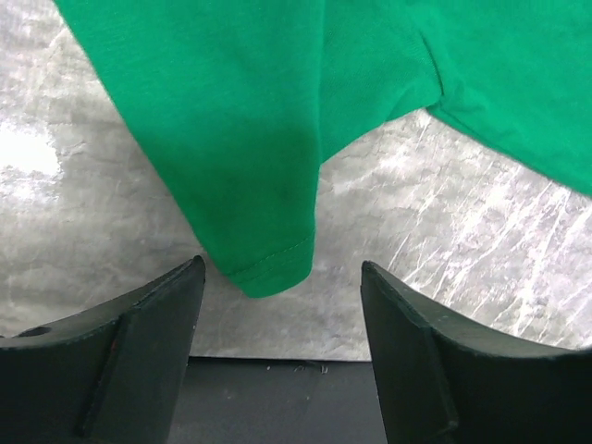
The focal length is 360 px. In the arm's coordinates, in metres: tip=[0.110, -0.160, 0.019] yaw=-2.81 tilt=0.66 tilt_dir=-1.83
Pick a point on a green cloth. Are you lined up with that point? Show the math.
Green cloth: pixel (237, 94)
Spot straight below the gripper: (272, 258)
Error right in the picture ~ -0.013 m
Error up in the picture ~ 0.067 m
Picture right, in the arm's axes = (cos(yaw), sin(yaw)) = (cos(-2.81), sin(-2.81)) = (-0.946, -0.326)
Picture up, in the arm's axes = (-sin(yaw), cos(yaw)) = (0.326, -0.946)
Move = error right * picture right + error up * picture up = -0.013 * (-0.946, -0.326) + 0.067 * (0.326, -0.946) = (0.034, -0.059) m
New position = tip + move = (0.110, -0.160) + (0.034, -0.059) = (0.144, -0.219) m
Length of the move = sqrt(0.034**2 + (-0.059)**2) = 0.068 m
Lined up (within 0.02 m)? 0.068 >= 0.02, so no
